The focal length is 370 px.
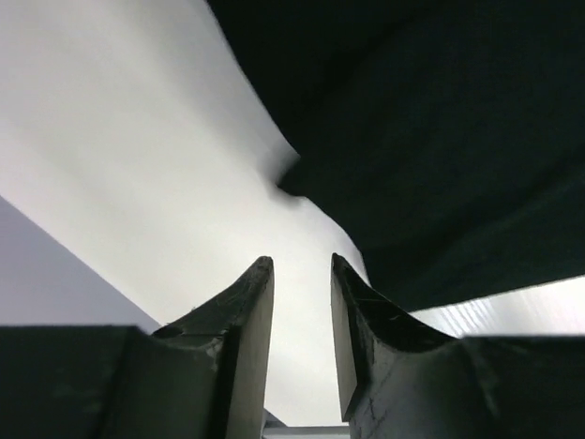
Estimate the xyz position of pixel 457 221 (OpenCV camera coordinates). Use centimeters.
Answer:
(8.2, 0.1, 18.0)

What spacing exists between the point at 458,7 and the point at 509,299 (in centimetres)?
16.0

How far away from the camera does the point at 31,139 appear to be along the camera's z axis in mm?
219

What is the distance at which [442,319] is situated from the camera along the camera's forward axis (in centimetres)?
23.2

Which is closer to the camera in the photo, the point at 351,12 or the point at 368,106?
the point at 351,12

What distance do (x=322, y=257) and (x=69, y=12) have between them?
0.174 m

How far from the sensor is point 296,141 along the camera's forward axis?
0.175 m

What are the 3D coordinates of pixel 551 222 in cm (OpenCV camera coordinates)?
(12.1, 0.2, 16.7)

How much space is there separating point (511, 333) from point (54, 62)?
0.975ft

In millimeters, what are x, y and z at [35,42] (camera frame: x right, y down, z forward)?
(-123, -85, 175)

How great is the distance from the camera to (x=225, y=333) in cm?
7.3

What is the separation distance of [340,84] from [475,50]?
5.1 centimetres

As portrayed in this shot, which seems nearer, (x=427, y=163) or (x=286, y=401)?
(x=427, y=163)

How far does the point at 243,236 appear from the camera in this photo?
0.227 metres

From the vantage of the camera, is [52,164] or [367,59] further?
[52,164]

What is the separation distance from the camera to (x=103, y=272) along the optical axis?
0.981 ft

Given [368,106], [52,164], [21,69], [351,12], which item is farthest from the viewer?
[52,164]

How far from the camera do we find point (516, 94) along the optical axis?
137 mm

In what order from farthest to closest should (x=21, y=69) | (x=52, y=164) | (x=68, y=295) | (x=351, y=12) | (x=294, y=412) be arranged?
(x=294, y=412) → (x=68, y=295) → (x=52, y=164) → (x=21, y=69) → (x=351, y=12)

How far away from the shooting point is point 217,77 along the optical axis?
6.42 inches

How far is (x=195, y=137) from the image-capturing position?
188 mm

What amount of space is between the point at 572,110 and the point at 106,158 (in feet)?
0.750

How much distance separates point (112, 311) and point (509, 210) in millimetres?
332
